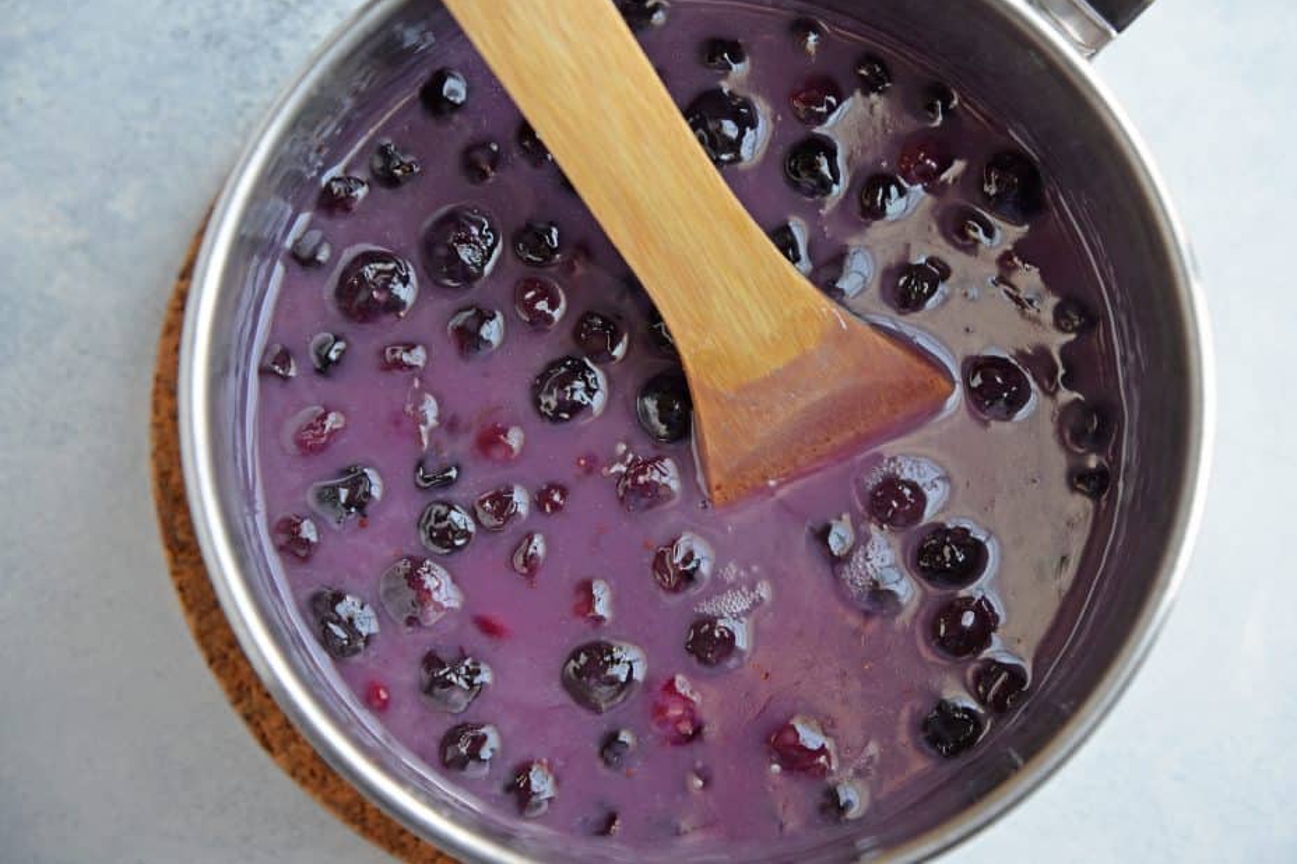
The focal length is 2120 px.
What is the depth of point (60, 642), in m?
0.417
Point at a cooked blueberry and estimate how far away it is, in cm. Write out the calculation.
Location: (603, 674)
Edges: (562, 687), (645, 660)
Apparent span = sqrt((645 - 562)**2 + (687 - 660)**2) = 87 px
Real span ~ 1.5 cm
Distance = focal length * real span / apparent span = 2120 * 1.5 / 87 = 36.6 cm
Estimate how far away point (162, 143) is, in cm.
41.8
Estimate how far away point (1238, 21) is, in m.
0.431
